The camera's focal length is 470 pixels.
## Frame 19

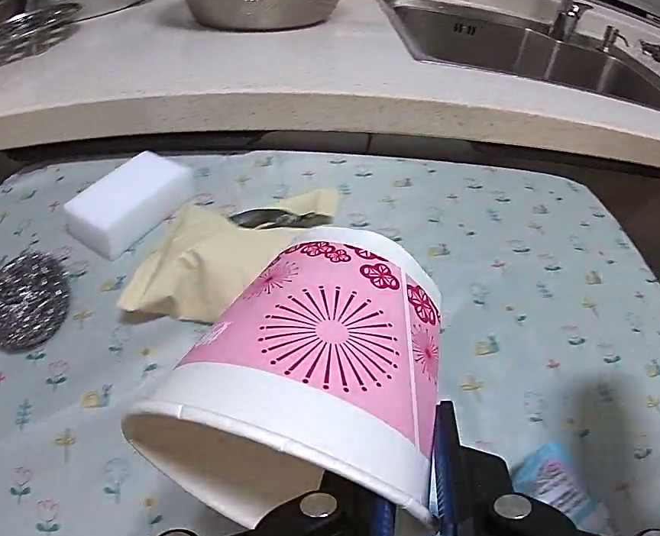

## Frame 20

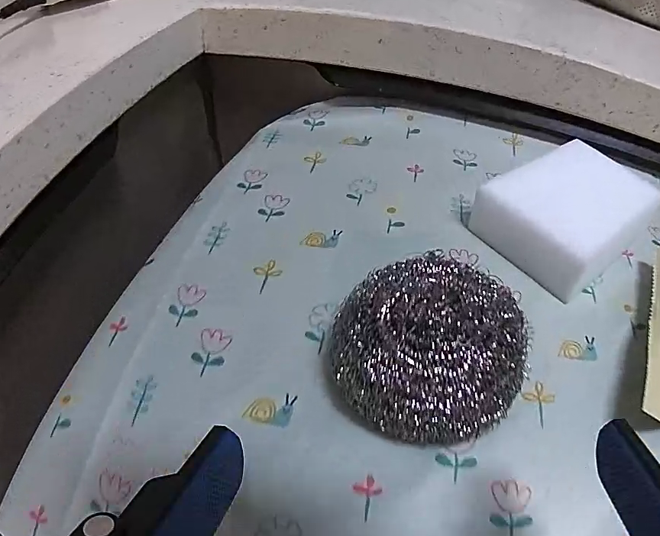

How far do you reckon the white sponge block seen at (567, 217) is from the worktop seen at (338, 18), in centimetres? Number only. 20
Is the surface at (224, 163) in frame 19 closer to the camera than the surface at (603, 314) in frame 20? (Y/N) N
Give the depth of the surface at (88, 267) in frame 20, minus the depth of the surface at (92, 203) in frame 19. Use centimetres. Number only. -6
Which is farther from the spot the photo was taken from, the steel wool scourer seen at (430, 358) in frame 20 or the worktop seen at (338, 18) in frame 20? worktop
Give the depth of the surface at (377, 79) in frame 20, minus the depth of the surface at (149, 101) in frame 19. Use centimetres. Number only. -9
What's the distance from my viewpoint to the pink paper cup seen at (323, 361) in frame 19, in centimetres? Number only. 10
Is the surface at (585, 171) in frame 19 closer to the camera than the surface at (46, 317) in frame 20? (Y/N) N
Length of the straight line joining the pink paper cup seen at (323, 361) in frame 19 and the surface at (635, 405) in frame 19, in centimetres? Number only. 27
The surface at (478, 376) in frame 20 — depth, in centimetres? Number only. 15
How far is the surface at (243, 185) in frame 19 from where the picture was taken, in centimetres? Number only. 42
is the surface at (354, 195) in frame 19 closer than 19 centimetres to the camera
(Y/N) N
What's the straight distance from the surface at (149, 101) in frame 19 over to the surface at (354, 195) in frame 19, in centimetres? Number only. 22
